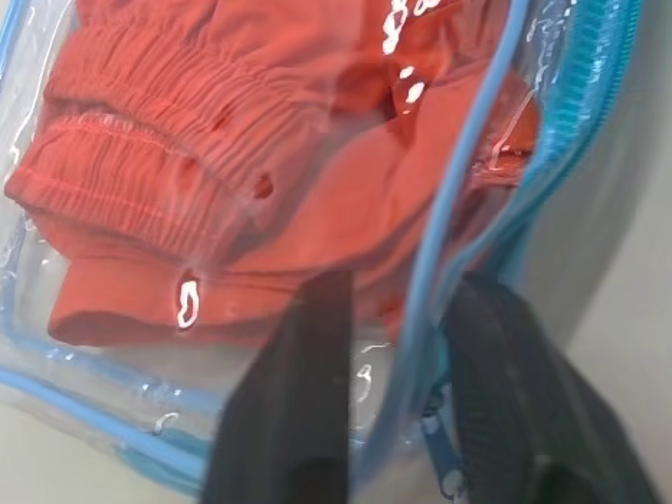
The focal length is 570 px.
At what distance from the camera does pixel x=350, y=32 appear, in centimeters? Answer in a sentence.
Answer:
In this image, the depth of pixel x=350, y=32 is roughly 12.2 cm.
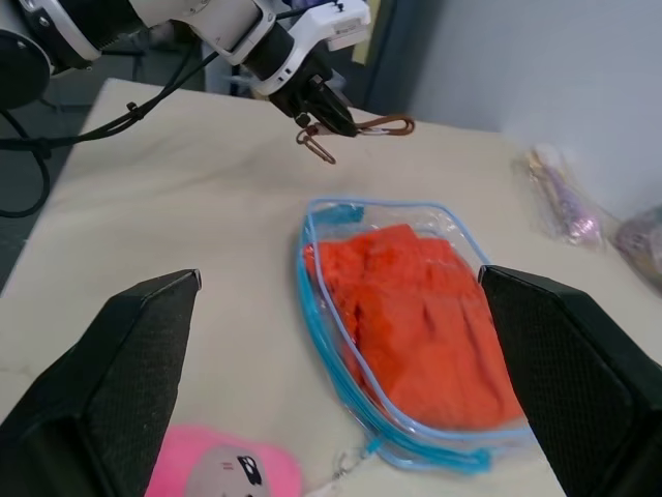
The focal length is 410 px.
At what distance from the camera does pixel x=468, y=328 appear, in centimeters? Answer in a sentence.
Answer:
In this image, the depth of pixel x=468, y=328 is roughly 33.6 cm.
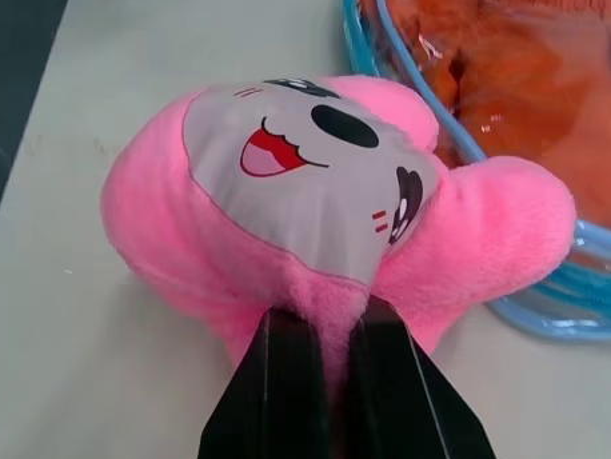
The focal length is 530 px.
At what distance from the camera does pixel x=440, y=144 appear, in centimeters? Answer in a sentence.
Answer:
In this image, the depth of pixel x=440, y=144 is roughly 17.7 cm.
